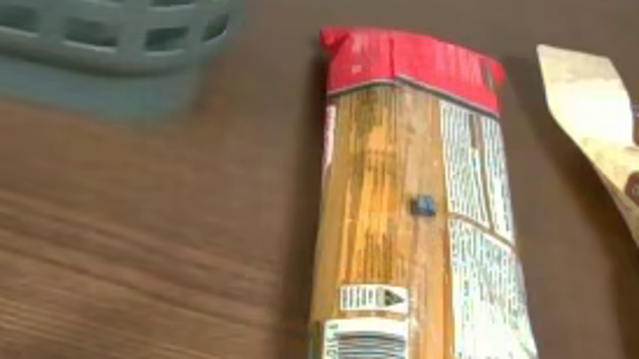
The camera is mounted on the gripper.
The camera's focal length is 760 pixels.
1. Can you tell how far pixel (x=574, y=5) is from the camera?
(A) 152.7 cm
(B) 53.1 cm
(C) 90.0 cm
B
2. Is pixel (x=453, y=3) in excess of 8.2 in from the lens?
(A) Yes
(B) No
A
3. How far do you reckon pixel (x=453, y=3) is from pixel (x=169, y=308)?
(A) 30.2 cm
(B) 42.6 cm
A
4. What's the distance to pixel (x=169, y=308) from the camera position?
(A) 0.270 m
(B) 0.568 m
A
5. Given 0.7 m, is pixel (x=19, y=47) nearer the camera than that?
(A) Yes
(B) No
A
